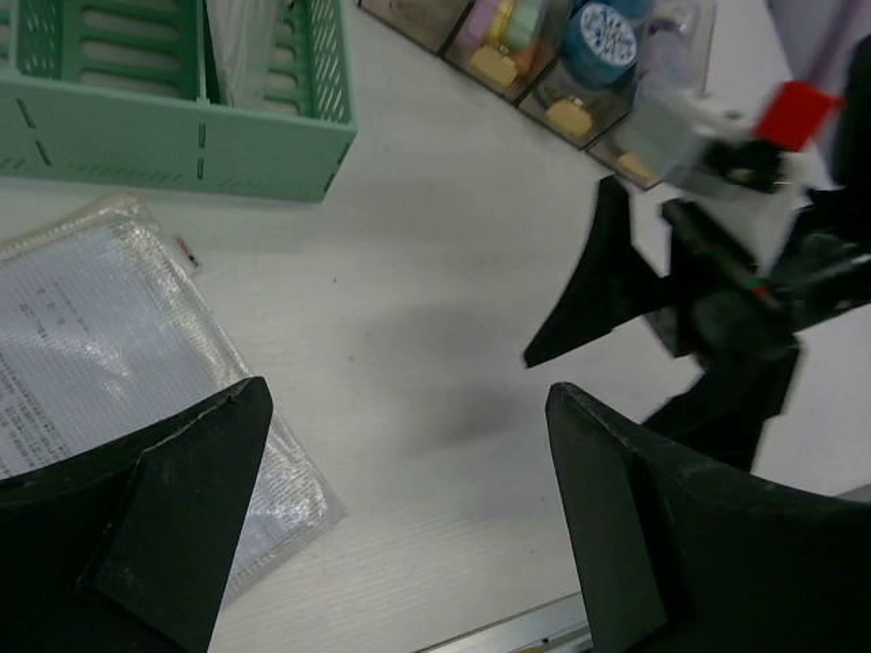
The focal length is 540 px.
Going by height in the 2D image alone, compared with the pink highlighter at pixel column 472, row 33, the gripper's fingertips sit lower.
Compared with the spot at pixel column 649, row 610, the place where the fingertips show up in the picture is higher.
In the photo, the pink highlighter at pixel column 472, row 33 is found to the right of the gripper.
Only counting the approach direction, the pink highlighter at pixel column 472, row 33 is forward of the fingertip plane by 0.37 m.
